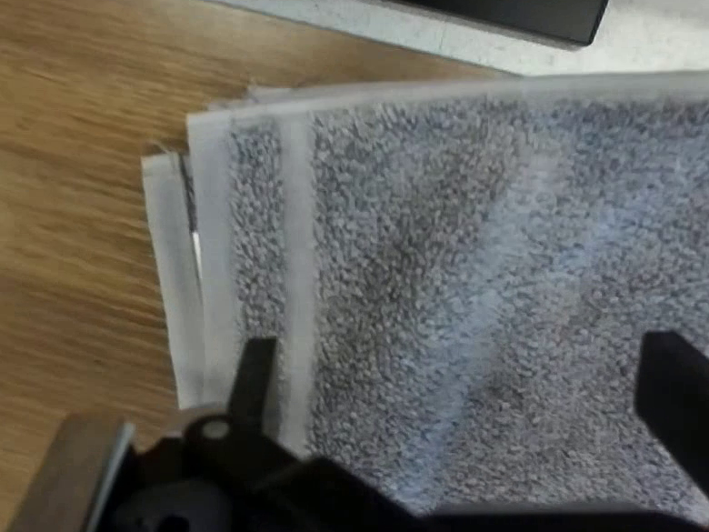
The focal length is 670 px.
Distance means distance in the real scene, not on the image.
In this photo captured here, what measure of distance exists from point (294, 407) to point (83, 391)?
78 millimetres

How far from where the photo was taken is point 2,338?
0.239m

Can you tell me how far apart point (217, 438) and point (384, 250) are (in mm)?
118

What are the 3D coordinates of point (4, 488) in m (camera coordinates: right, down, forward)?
(-0.131, 0.083, 0.247)

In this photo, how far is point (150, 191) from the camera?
0.720 feet

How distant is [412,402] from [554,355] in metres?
0.050

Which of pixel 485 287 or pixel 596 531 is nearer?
pixel 596 531

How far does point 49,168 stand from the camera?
0.229 metres

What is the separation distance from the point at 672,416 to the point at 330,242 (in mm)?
116

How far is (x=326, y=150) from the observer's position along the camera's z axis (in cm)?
21.2

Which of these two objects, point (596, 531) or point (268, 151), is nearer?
point (596, 531)

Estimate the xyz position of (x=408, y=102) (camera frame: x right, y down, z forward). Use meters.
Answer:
(0.017, -0.051, 0.210)

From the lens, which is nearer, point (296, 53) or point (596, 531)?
point (596, 531)

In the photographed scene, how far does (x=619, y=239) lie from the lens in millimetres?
212

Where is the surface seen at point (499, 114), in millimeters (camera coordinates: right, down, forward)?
(45, -47, 209)

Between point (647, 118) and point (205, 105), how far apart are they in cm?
14.0

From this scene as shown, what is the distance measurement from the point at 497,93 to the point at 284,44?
0.230ft

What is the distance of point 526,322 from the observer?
0.219 m

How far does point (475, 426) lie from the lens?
22.7 centimetres

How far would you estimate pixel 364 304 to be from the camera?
0.221 meters

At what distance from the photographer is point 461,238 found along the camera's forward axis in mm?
213
